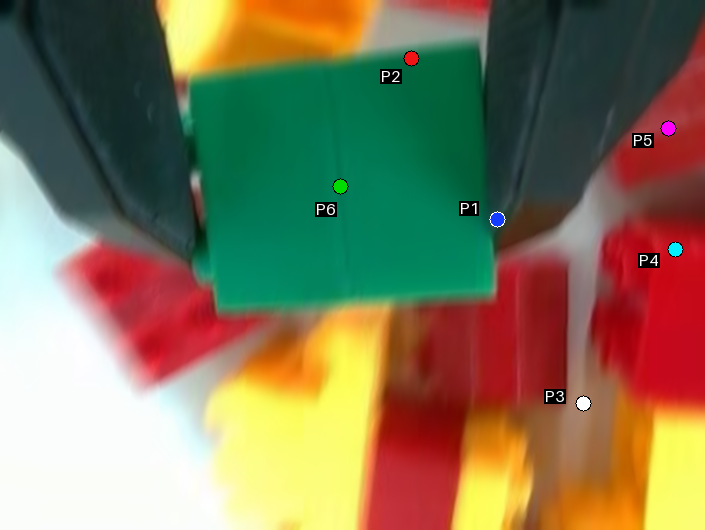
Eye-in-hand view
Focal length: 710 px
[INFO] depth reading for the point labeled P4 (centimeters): 11
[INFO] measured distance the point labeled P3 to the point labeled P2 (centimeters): 9
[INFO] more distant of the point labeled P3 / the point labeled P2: point labeled P3
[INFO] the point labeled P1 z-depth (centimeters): 9
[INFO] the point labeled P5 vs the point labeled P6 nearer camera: point labeled P6
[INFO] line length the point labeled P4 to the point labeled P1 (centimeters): 4
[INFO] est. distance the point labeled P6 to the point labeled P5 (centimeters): 6
